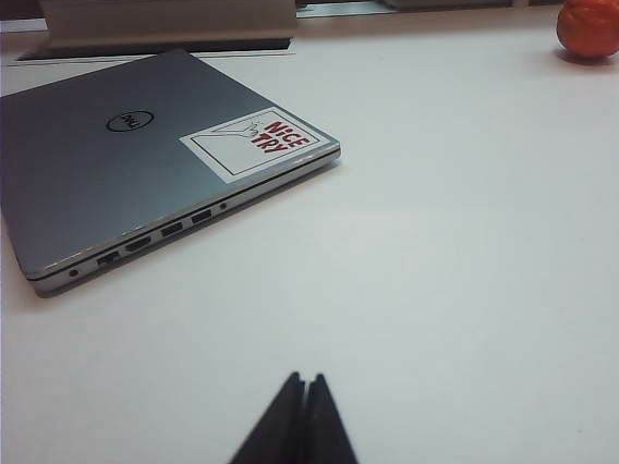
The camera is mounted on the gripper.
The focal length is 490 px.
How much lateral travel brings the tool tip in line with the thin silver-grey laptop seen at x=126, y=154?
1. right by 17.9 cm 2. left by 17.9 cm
2
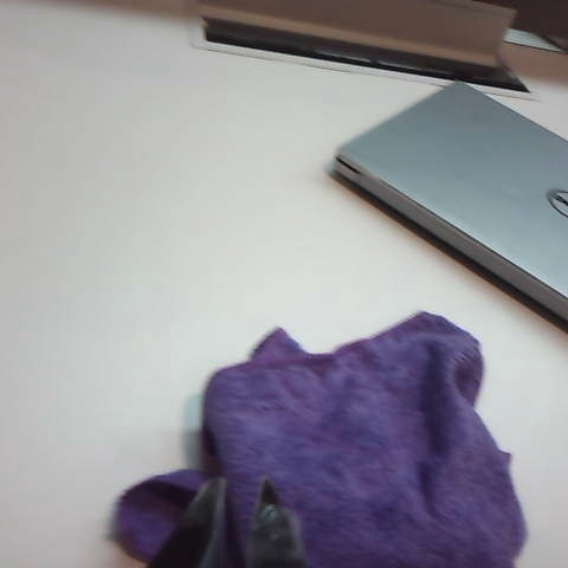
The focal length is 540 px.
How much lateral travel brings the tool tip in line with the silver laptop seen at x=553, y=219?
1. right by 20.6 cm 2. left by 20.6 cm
1
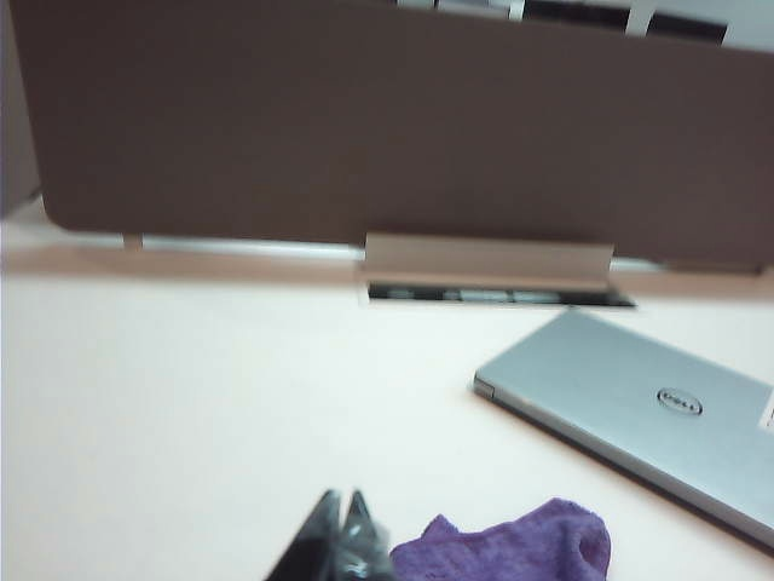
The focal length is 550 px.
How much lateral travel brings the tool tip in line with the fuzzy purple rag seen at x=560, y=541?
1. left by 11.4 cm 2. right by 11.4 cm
2
